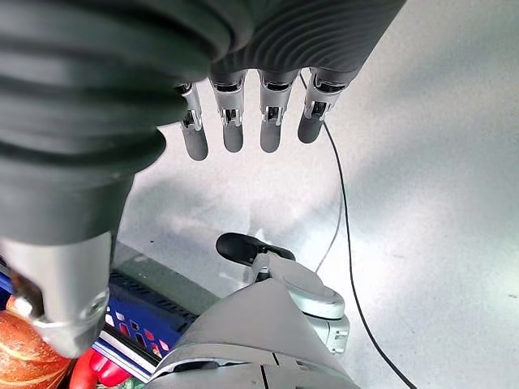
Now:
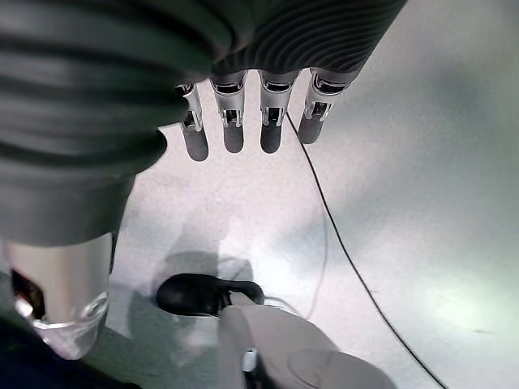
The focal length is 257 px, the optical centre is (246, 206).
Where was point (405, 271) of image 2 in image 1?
[432, 239]
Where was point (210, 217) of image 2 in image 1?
[253, 195]
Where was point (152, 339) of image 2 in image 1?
[213, 285]
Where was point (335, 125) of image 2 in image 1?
[363, 106]
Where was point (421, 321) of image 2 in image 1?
[448, 284]
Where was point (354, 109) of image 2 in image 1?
[384, 89]
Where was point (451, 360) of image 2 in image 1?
[479, 321]
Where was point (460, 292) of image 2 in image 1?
[493, 259]
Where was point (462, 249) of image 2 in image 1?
[498, 217]
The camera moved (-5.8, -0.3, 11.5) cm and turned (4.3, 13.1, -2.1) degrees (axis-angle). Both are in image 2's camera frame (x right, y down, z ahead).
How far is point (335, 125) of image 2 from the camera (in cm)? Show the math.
Match in image 1: (363, 106)
Lens distortion: small
With the camera's turn undone = (363, 106) rotated by (-4.3, -13.1, 2.1) degrees = (299, 137)
Parallax in x = 299 - 335 = -36 px
Pixels from centre = 299 - 246 = 53 px
Depth = (focal length · move right - pixels from centre · move ahead) / parallax = (257 · (-5.8) - 53 · 11.5) / (-36) = (-1490.6 - 609.5) / (-36) = -2100.1 / (-36) = 58.3 cm
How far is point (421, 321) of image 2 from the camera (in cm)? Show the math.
Match in image 1: (448, 284)
Lens distortion: small
With the camera's turn undone = (448, 284) rotated by (-4.3, -13.1, 2.1) degrees = (367, 299)
Parallax in x = 367 - 421 = -54 px
Pixels from centre = 367 - 246 = 121 px
Depth = (focal length · move right - pixels from centre · move ahead) / parallax = (257 · (-5.8) - 121 · 11.5) / (-54) = (-1490.6 - 1391.5) / (-54) = -2882.1 / (-54) = 53.4 cm
